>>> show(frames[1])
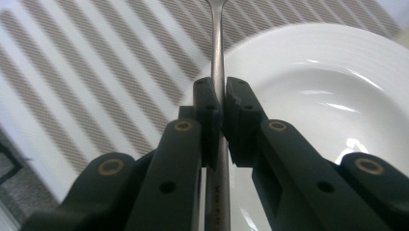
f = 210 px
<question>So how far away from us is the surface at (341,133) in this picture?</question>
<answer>16.2 cm</answer>
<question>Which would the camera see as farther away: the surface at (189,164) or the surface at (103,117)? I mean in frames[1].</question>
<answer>The surface at (103,117)</answer>
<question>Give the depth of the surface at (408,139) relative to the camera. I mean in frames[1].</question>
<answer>14.8 cm</answer>
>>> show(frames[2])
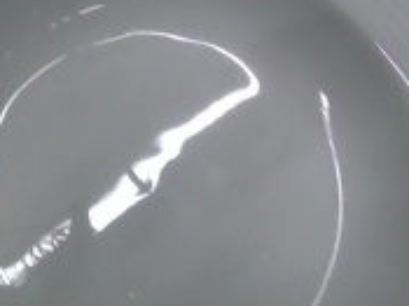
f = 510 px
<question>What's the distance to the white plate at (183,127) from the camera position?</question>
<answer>15.8 cm</answer>
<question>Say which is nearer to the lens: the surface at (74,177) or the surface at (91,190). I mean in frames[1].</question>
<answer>The surface at (91,190)</answer>
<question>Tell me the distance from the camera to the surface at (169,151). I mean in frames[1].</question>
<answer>6.7 cm</answer>
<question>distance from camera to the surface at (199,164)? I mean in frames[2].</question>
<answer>15.6 cm</answer>
